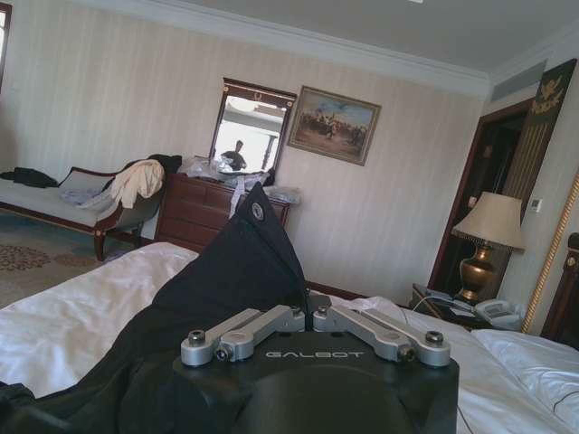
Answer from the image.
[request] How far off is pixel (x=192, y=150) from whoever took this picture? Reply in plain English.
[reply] Seen from the camera, pixel (x=192, y=150) lies at a depth of 3720 mm.
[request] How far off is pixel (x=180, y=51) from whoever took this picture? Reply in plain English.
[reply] Seen from the camera, pixel (x=180, y=51) lies at a depth of 3618 mm.
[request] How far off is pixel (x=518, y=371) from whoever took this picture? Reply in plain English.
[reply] Seen from the camera, pixel (x=518, y=371) lies at a depth of 1381 mm.
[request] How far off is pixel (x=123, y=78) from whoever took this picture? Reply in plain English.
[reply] Seen from the camera, pixel (x=123, y=78) lies at a depth of 3694 mm.
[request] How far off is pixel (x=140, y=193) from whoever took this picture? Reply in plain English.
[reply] Seen from the camera, pixel (x=140, y=193) lies at a depth of 2981 mm.
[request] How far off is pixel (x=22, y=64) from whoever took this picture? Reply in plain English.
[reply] Seen from the camera, pixel (x=22, y=64) lies at a depth of 3764 mm.
